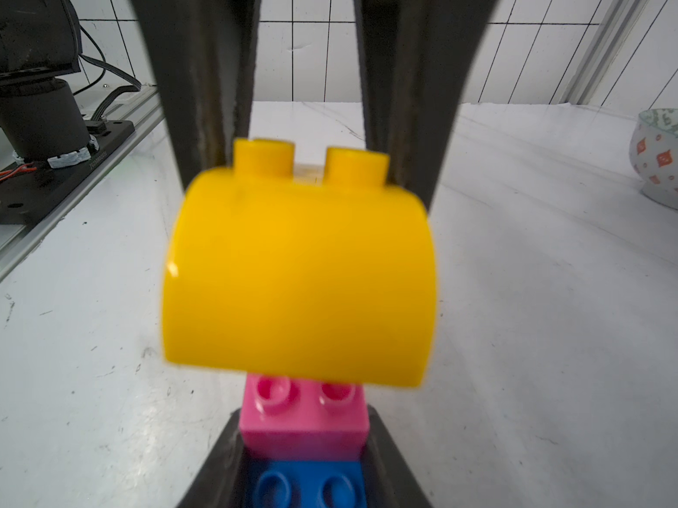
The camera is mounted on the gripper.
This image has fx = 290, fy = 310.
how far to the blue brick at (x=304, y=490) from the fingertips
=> 1 inch away.
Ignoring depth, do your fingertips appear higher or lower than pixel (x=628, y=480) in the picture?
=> In the picture, the fingertips appear higher than pixel (x=628, y=480).
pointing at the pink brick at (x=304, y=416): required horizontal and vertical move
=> Go 0 inches right and 1 inch up.
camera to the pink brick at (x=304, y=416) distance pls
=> 3 inches.
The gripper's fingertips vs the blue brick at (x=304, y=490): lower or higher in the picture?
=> In the picture, the gripper's fingertips appear higher than the blue brick at (x=304, y=490).
